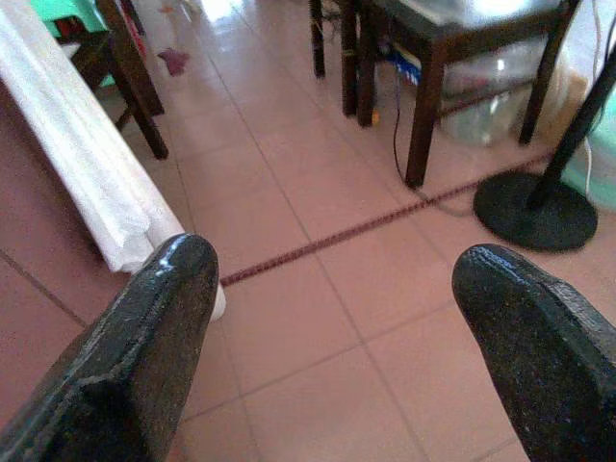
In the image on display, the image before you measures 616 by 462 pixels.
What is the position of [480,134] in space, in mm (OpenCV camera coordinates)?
(506, -285, 1165)

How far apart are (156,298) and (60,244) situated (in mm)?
508

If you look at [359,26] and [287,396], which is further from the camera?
[359,26]

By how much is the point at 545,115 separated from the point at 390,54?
0.50m

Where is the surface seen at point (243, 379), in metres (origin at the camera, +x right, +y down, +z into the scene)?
(-0.147, 0.324, 0.846)

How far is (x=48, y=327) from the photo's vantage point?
418 mm

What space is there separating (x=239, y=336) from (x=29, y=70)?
652 millimetres

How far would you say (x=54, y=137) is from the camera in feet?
1.49

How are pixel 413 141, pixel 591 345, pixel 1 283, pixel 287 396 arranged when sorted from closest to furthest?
pixel 591 345, pixel 1 283, pixel 287 396, pixel 413 141

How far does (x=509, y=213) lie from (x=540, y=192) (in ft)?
0.29

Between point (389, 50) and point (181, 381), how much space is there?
1178mm

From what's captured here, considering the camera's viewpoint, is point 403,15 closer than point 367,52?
Yes

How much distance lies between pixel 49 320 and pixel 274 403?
0.52 m

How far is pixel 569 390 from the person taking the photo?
0.06m

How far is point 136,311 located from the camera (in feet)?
0.22

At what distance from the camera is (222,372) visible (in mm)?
857

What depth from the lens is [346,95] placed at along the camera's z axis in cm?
130.8

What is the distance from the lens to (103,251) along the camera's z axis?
57.9 centimetres

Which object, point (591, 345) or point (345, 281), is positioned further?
point (345, 281)

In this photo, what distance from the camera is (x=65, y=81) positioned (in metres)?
0.46

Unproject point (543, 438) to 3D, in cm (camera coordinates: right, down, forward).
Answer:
(4.2, 3.8, 7.0)

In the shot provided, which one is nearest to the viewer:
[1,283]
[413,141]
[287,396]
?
[1,283]

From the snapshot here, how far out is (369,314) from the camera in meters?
0.90
